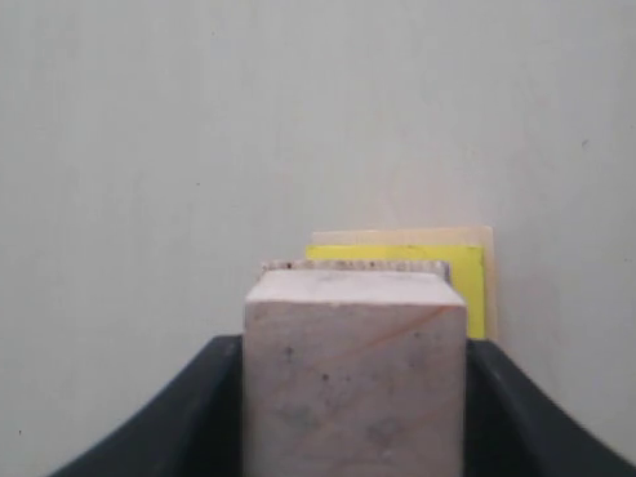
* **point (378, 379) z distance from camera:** 0.098 metres
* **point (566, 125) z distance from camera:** 0.331 metres
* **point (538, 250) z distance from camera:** 0.331 metres
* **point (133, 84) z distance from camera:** 0.397 metres
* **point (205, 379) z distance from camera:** 0.099 metres
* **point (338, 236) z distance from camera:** 0.324 metres
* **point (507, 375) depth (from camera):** 0.100 metres
